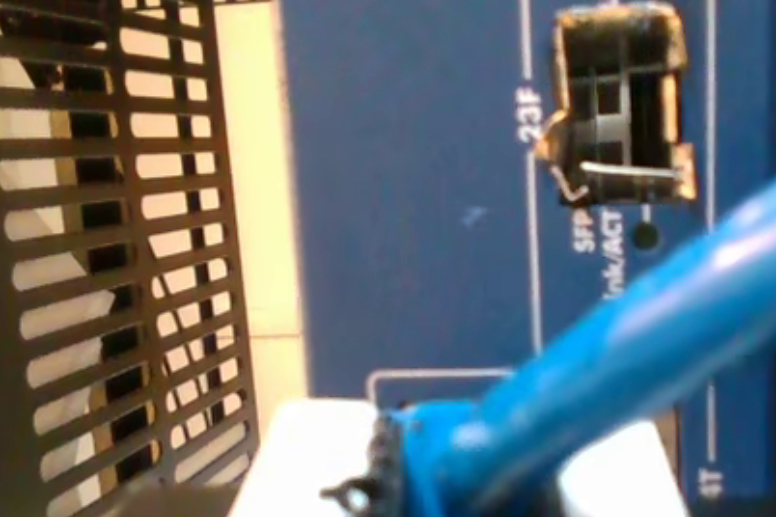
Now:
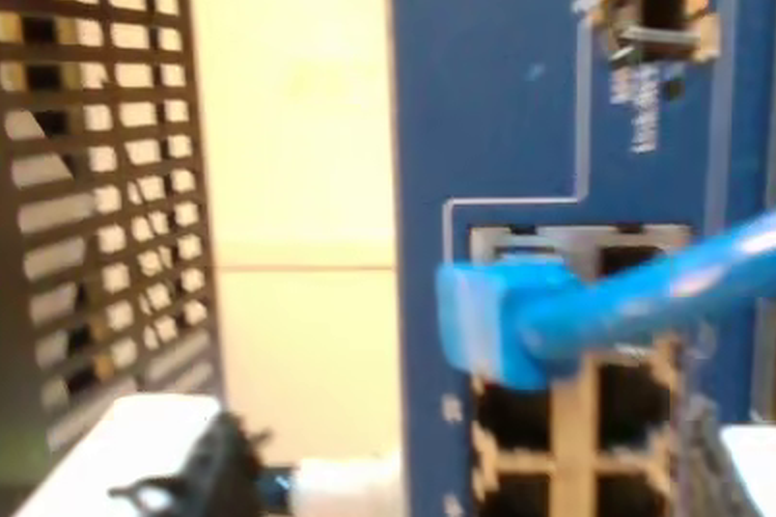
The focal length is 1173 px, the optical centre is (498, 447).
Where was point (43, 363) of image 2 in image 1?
[47, 476]
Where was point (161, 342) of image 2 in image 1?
[189, 439]
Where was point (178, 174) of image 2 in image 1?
[212, 263]
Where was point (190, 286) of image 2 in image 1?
[225, 377]
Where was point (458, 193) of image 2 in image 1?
[386, 365]
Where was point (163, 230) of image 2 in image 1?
[192, 322]
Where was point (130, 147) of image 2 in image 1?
[154, 240]
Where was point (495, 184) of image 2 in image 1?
[430, 353]
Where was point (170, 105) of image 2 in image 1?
[201, 192]
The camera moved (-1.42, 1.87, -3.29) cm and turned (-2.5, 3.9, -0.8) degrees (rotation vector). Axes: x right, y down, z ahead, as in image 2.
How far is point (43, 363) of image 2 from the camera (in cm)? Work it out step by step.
Match in image 1: (47, 476)
Lens distortion: small
Corrected for the turn = (47, 476) rotated by (2.5, -3.9, 0.8) degrees = (-47, 418)
Shift in x = -47 − 43 = -90 px
Pixels from centre = -47 − 498 = -545 px
Depth = (focal length × move right − pixels from centre × move ahead) / shift = (1173 × (-1.42) − (-545) × (-3.29)) / (-90) = (-1665.66 − 1793.05) / (-90) = -3458.71 / (-90) = 38.4 cm
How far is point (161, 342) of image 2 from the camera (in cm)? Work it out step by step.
Match in image 1: (189, 439)
Lens distortion: small
Corrected for the turn = (189, 439) rotated by (2.5, -3.9, 0.8) degrees = (102, 382)
Shift in x = 102 − 161 = -59 px
Pixels from centre = 102 − 498 = -396 px
Depth = (focal length × move right − pixels from centre × move ahead) / shift = (1173 × (-1.42) − (-396) × (-3.29)) / (-59) = (-1665.66 − 1302.84) / (-59) = -2968.5 / (-59) = 50.3 cm
